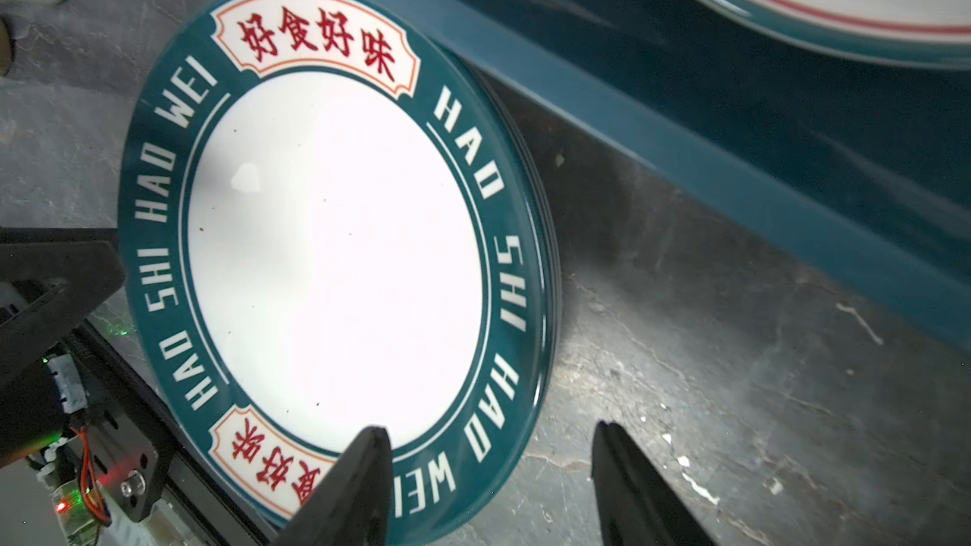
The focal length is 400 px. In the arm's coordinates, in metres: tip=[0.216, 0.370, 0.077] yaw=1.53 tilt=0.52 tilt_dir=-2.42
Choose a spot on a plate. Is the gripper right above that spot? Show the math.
Plate: at (338, 237)
Where the gripper would land: (523, 379)
Offset right in the picture ≈ -0.085 m
Offset up in the picture ≈ 0.035 m
Picture right, in the arm's axes = (cos(yaw), sin(yaw)) = (cos(1.53), sin(1.53)) = (0.041, 0.999)
Picture up, in the arm's axes = (-sin(yaw), cos(yaw)) = (-0.999, 0.041)
Move = offset right × picture right + offset up × picture up = -0.085 × (0.041, 0.999) + 0.035 × (-0.999, 0.041) = (-0.038, -0.083) m
New position = tip + move = (0.216, 0.370) + (-0.038, -0.083) = (0.178, 0.287) m
Length of the move = √((-0.038)² + (-0.083)²) = 0.091 m
Lined up (within 0.02 m)? 0.091 ≥ 0.02, so no
